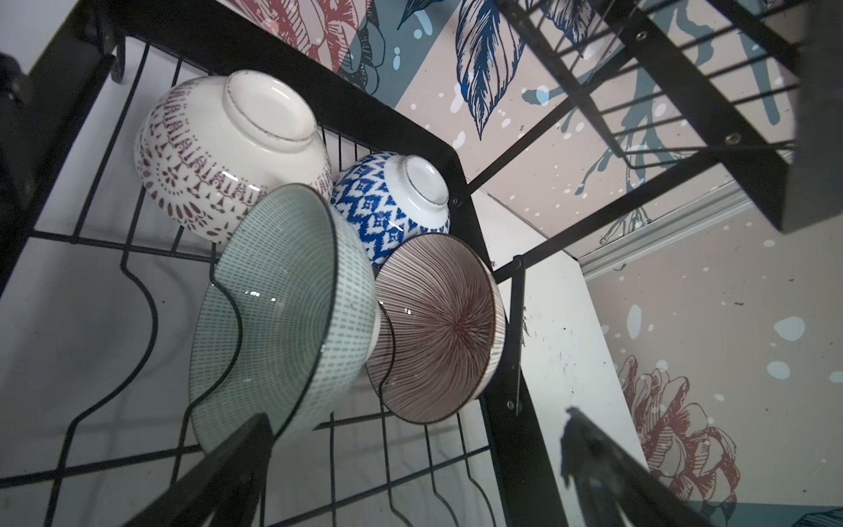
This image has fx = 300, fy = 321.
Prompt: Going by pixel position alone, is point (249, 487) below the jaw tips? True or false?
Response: True.

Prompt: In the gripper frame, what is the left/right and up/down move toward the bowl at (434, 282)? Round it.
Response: Shift 1 cm to the right and 4 cm down.

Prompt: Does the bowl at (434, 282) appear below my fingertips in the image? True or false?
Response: False.

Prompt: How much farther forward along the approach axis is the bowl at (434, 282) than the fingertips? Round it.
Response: Something like 14 cm.

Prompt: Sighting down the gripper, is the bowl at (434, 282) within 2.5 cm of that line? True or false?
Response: false

